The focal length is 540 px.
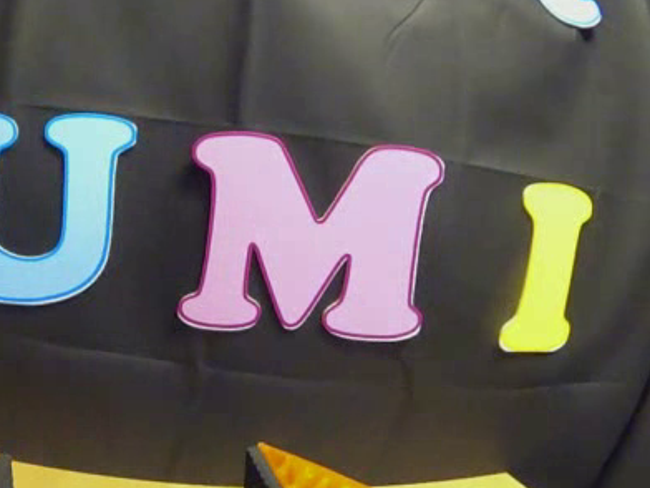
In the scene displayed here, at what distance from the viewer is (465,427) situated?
0.813m

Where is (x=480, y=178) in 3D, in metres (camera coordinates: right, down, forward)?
(0.228, -0.100, 0.737)

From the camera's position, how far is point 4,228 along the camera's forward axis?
0.639 m

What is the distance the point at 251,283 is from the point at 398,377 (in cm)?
27.8

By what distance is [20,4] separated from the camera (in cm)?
59.0

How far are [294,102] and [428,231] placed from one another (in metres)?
0.268

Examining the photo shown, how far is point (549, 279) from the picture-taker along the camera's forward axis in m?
0.769

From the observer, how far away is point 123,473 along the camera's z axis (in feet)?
2.416

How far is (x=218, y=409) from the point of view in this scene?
0.749 m

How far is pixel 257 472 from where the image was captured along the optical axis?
0.440 ft

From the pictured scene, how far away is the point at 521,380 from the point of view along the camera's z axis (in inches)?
31.46

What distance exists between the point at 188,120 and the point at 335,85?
20.6cm

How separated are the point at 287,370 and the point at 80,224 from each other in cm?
38.0

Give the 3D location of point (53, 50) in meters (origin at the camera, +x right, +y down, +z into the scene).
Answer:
(-0.356, -0.311, 0.619)

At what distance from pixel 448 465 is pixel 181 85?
801 mm

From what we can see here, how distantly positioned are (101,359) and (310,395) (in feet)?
1.036

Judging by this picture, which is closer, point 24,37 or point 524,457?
point 24,37

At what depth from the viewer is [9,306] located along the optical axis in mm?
656

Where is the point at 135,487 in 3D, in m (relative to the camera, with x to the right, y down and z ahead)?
(-0.263, 0.439, 0.716)
